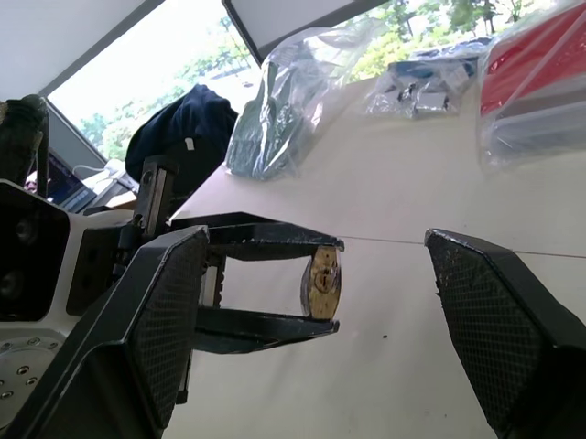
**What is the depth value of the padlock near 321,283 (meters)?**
Approximately 0.124 meters.

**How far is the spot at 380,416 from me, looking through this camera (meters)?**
Approximately 0.224 meters.

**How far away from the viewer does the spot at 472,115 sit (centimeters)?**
Approximately 40.0 centimeters.

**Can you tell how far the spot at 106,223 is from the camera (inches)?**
Approximately 5.9 inches.

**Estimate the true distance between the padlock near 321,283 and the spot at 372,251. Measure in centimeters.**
Approximately 21.9 centimeters.

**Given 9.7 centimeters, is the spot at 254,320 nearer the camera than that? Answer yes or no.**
No.

